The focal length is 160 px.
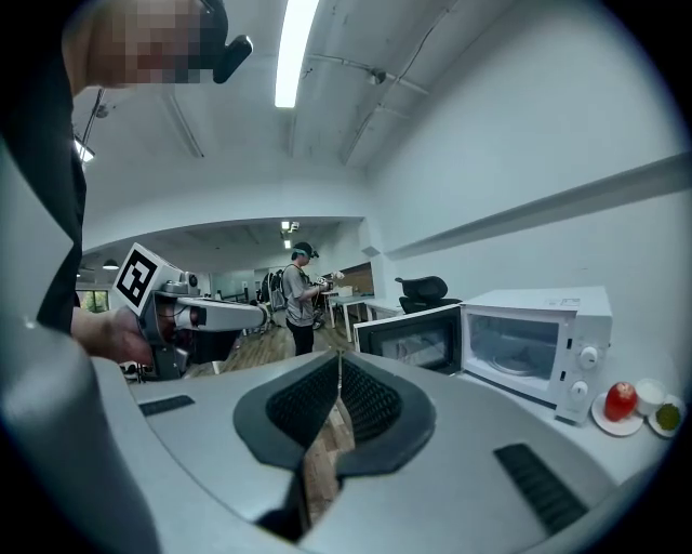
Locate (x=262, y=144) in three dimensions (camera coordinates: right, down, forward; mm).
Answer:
(-1402, -2216, 2219)

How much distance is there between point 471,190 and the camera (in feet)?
3.796

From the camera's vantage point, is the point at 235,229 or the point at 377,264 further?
the point at 235,229

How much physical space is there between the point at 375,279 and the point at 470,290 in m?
1.822

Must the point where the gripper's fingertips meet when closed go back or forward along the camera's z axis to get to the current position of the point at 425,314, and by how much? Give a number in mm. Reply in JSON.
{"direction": "forward", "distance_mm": 347}

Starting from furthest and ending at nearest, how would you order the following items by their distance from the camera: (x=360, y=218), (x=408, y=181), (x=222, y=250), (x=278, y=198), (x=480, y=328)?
(x=222, y=250), (x=360, y=218), (x=278, y=198), (x=408, y=181), (x=480, y=328)

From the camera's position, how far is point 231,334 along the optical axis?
183 mm

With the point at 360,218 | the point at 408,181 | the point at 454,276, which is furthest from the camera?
the point at 360,218

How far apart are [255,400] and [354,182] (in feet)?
10.840

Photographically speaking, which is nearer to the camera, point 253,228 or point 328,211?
point 328,211

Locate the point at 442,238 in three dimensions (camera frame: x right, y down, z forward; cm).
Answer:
(116.1, -40.1, 172.2)

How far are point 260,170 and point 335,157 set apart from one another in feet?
4.609

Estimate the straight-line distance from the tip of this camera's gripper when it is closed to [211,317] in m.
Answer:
0.148

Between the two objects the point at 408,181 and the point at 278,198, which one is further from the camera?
the point at 278,198

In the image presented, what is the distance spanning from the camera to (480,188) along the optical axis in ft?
3.522

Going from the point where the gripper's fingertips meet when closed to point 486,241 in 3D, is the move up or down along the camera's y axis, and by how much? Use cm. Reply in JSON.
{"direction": "up", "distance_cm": 34.2}

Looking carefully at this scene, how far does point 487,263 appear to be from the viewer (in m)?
1.247

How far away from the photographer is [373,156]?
100.95 inches

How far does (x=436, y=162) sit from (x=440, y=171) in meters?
0.125

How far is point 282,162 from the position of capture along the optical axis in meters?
2.432

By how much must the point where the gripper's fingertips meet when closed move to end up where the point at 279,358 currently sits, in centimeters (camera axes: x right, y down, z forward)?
(-113.0, 147.3, 249.6)

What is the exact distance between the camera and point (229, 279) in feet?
14.117

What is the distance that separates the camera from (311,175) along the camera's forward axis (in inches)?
102.25

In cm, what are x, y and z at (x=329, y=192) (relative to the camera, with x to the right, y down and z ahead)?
(-25.1, -142.3, 270.0)

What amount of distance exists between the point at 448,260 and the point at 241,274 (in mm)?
5068

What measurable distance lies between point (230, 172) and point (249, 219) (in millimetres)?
925

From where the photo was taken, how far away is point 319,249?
511.5 cm
